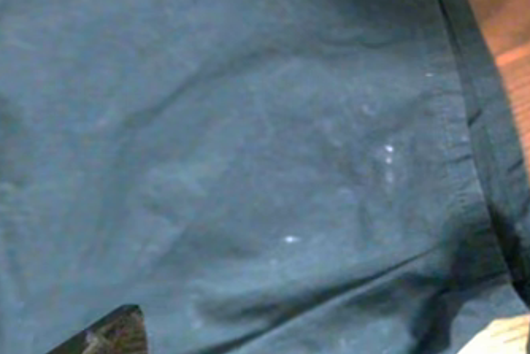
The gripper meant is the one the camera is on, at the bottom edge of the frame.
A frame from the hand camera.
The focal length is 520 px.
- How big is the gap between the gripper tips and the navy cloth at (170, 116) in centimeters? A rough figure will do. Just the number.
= 21
